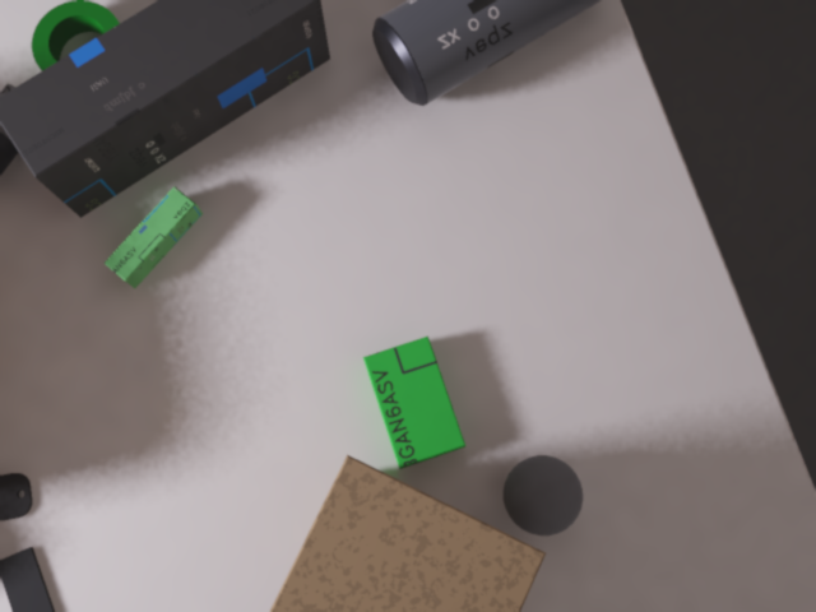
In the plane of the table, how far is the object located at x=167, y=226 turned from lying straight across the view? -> ~51°
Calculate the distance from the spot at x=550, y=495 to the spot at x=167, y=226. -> ~24.3 centimetres
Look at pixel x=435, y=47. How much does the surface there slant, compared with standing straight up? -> ~62°
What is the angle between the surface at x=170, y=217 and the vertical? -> ~89°
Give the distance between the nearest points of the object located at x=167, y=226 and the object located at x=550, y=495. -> ~21.8 centimetres
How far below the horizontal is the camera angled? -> ~78°
